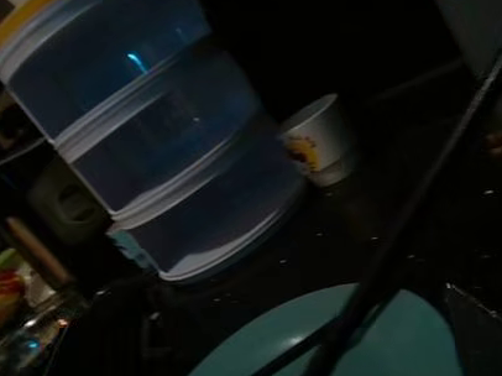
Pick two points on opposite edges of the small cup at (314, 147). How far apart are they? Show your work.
True span ≈ 6.9 cm
Edge pixels: (294, 157), (349, 130)
Span in the image = √((349 − 294)² + (157 − 130)²) = 61 px
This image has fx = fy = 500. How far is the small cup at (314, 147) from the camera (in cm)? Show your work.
Depth = focal length × true span ÷ span in the image = 500 × 6.9 ÷ 61 = 56.6 cm
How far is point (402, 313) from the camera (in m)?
0.280
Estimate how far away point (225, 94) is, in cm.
56.7
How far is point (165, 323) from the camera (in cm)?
54.0
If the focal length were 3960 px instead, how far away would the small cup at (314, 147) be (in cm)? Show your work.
Depth = focal length × true span ÷ span in the image = 3960 × 6.9 ÷ 61 = 447.9 cm
